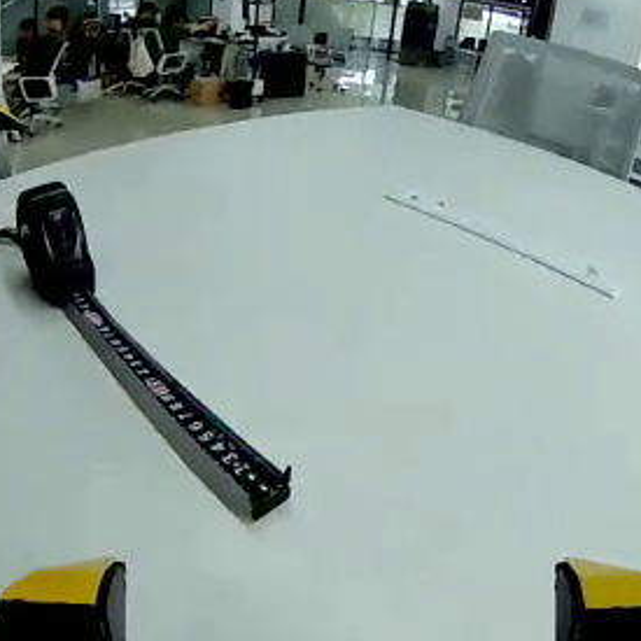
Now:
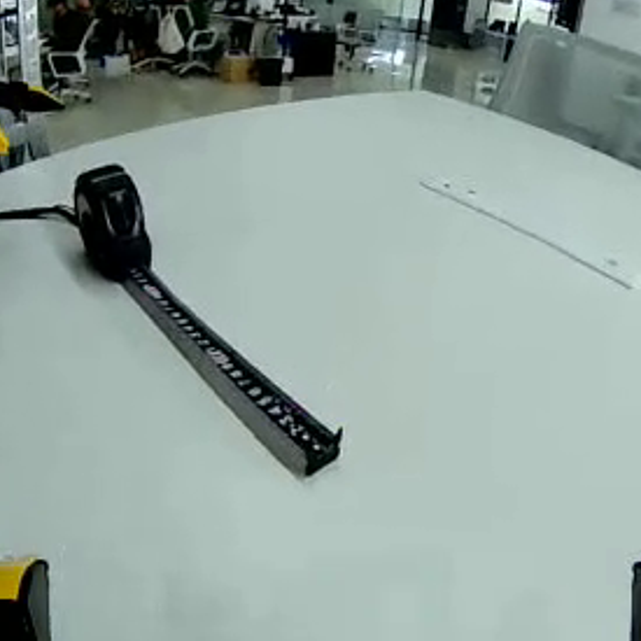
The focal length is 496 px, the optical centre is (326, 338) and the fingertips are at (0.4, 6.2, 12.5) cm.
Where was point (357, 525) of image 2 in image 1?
[309, 574]
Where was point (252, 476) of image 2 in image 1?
[196, 519]
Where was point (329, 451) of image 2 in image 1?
[277, 492]
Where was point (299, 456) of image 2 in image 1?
[244, 499]
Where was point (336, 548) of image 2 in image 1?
[286, 601]
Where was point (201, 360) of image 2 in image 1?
[140, 391]
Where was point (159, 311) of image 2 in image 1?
[99, 338]
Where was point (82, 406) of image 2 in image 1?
[17, 442]
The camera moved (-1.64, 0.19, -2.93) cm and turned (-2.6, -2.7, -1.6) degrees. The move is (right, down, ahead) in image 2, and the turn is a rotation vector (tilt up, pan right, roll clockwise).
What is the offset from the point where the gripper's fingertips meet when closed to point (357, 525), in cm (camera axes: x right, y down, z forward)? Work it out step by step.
Match in image 1: (309, 574)
Lens distortion: too large to triangulate
Depth ~ 24.2 cm
Right of the camera ~ 1.6 cm
Down from the camera ~ 9.6 cm
From the fingertips = (right, down, depth) - fingertips = (1.6, 9.6, 24.2) - (0.4, 6.2, 12.5) = (1.2, 3.4, 11.7) cm
If I closed now, would that point be between the fingertips? no
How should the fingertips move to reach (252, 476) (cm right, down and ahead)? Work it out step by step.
Match in image 1: (196, 519)
Lens distortion: too large to triangulate
Depth ~ 26.1 cm
Right of the camera ~ -4.0 cm
Down from the camera ~ 7.5 cm
From the fingertips = (right, down, depth) - fingertips = (-4.0, 7.5, 26.1) - (0.4, 6.2, 12.5) = (-4.4, 1.3, 13.6) cm
If I closed now, would that point be between the fingertips? no
